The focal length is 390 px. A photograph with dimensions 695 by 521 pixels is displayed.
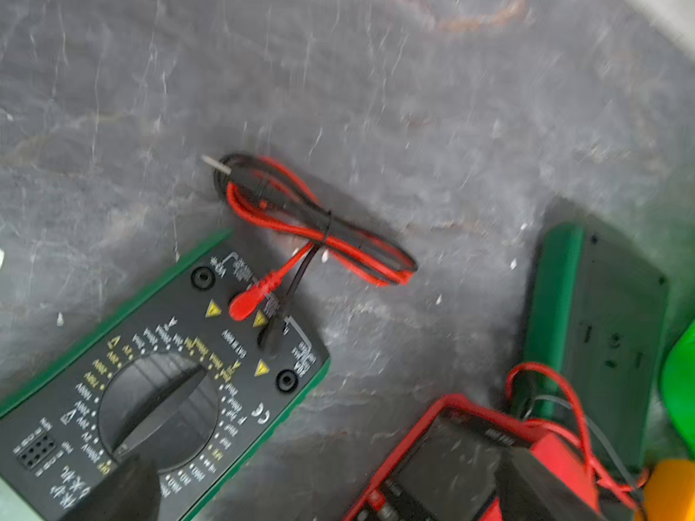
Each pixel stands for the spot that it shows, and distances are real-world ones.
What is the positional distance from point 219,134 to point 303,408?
136 mm

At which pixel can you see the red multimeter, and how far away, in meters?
(437, 517), 0.163 meters

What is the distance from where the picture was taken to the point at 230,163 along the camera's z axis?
7.38 inches

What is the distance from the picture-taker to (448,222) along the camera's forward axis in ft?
0.777

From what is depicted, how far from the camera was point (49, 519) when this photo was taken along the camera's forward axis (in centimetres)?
13.8

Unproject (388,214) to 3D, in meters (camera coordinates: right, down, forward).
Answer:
(0.022, -0.025, 0.223)

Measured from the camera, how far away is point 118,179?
0.176 m

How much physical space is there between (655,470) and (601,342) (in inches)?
4.71

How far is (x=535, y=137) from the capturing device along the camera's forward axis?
264 mm

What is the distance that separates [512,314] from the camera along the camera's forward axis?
0.250 metres

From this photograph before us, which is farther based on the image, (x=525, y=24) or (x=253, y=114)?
(x=525, y=24)

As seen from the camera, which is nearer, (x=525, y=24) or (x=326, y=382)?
(x=326, y=382)

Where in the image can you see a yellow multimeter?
[674, 504]

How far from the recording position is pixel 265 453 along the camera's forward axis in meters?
0.193

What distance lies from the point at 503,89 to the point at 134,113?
0.217m

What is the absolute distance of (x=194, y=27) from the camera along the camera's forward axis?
0.191 meters

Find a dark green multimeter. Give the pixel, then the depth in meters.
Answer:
(602, 321), 0.234 meters

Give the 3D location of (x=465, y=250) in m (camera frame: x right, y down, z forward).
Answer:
(0.070, -0.006, 0.240)

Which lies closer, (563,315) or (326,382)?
(326,382)

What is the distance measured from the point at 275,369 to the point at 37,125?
5.68 inches
